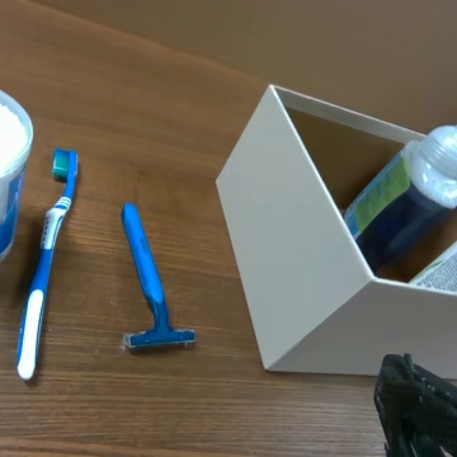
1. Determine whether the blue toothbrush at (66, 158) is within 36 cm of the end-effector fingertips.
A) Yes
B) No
A
